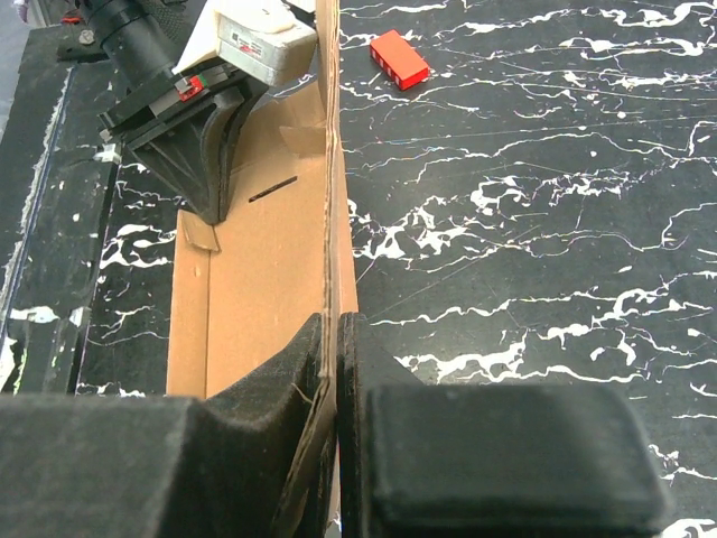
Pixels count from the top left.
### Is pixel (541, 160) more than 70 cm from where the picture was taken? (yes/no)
no

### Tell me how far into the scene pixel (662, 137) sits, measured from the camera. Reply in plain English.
35.9 cm, roughly.

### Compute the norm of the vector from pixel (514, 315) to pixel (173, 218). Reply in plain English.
Approximately 28.6 cm.

